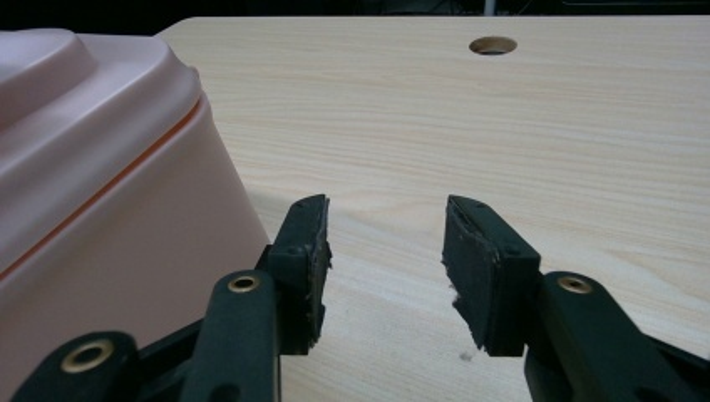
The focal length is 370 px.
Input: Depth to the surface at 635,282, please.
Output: about 0.188 metres
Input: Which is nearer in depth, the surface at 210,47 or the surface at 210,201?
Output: the surface at 210,201
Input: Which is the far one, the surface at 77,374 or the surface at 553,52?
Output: the surface at 553,52
